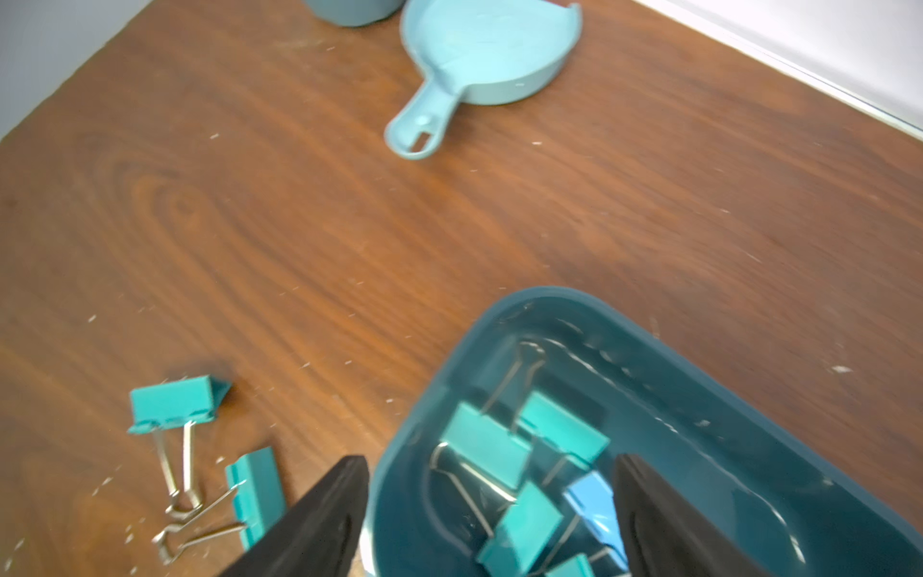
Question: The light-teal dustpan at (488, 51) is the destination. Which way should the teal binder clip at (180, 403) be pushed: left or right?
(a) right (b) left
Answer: (a) right

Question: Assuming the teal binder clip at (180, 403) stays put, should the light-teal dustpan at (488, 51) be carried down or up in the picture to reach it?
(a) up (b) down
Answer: (b) down

